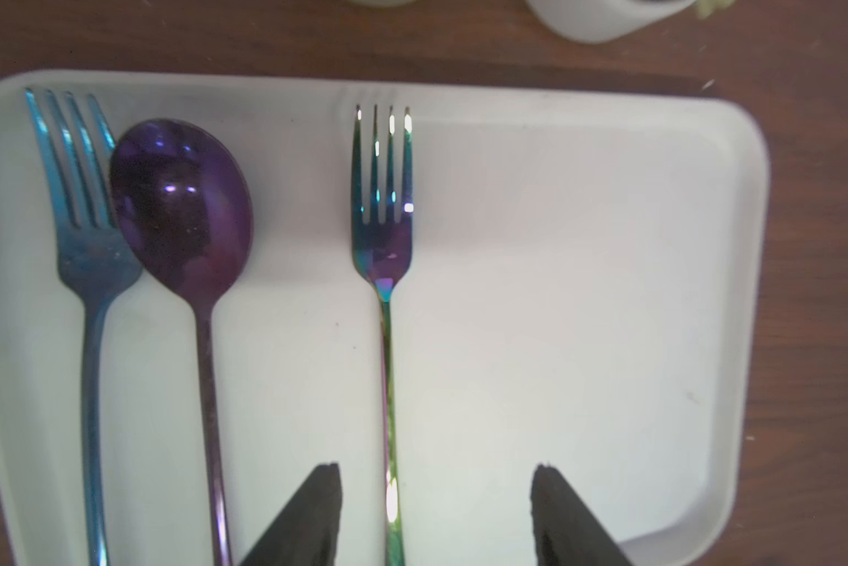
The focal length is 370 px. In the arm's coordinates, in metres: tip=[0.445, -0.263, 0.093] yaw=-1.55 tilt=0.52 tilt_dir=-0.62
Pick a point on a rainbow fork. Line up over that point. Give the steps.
Rainbow fork: pixel (383, 246)
Spot straight below the gripper: (382, 374)
Offset right in the picture ≈ 0.000 m
Offset up in the picture ≈ 0.050 m
Picture right, in the arm's axes = (cos(yaw), sin(yaw)) = (cos(-1.55), sin(-1.55)) = (0.021, -1.000)
Picture up, in the arm's axes = (-sin(yaw), cos(yaw)) = (1.000, 0.021)
Move = offset right · picture right + offset up · picture up = 0.000 · (0.021, -1.000) + 0.050 · (1.000, 0.021) = (0.050, 0.001) m
Target = tip + move = (0.445, -0.263) + (0.050, 0.001) = (0.495, -0.262) m
Distance to move = √(0.050² + 0.001²) = 0.050 m
Already lined up (within 0.02 m)? 0.050 ≥ 0.02, so no
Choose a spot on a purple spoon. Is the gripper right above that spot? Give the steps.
Purple spoon: pixel (183, 206)
Spot straight below the gripper: (382, 374)
Offset right in the picture ≈ -0.065 m
Offset up in the picture ≈ 0.064 m
Picture right, in the arm's axes = (cos(yaw), sin(yaw)) = (cos(-1.55), sin(-1.55)) = (0.021, -1.000)
Picture up, in the arm's axes = (-sin(yaw), cos(yaw)) = (1.000, 0.021)
Move = offset right · picture right + offset up · picture up = -0.065 · (0.021, -1.000) + 0.064 · (1.000, 0.021) = (0.063, 0.066) m
Target = tip + move = (0.445, -0.263) + (0.063, 0.066) = (0.508, -0.197) m
Distance to move = √(0.063² + 0.066²) = 0.091 m
Lined up (within 0.02 m)? 0.091 ≥ 0.02, so no
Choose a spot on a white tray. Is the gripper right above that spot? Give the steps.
White tray: pixel (649, 125)
Spot straight below the gripper: (382, 374)
Offset right in the picture ≈ 0.129 m
Offset up in the picture ≈ 0.103 m
Picture right, in the arm's axes = (cos(yaw), sin(yaw)) = (cos(-1.55), sin(-1.55)) = (0.021, -1.000)
Picture up, in the arm's axes = (-sin(yaw), cos(yaw)) = (1.000, 0.021)
Move = offset right · picture right + offset up · picture up = 0.129 · (0.021, -1.000) + 0.103 · (1.000, 0.021) = (0.106, -0.127) m
Target = tip + move = (0.445, -0.263) + (0.106, -0.127) = (0.551, -0.390) m
Distance to move = √(0.106² + (-0.127)²) = 0.165 m
Lined up (within 0.02 m)? 0.165 ≥ 0.02, so no
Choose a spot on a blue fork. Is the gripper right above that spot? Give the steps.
Blue fork: pixel (91, 258)
Spot straight below the gripper: (382, 374)
Offset right in the picture ≈ -0.095 m
Offset up in the picture ≈ 0.049 m
Picture right, in the arm's axes = (cos(yaw), sin(yaw)) = (cos(-1.55), sin(-1.55)) = (0.021, -1.000)
Picture up, in the arm's axes = (-sin(yaw), cos(yaw)) = (1.000, 0.021)
Move = offset right · picture right + offset up · picture up = -0.095 · (0.021, -1.000) + 0.049 · (1.000, 0.021) = (0.047, 0.096) m
Target = tip + move = (0.445, -0.263) + (0.047, 0.096) = (0.492, -0.167) m
Distance to move = √(0.047² + 0.096²) = 0.107 m
Lined up (within 0.02 m)? 0.107 ≥ 0.02, so no
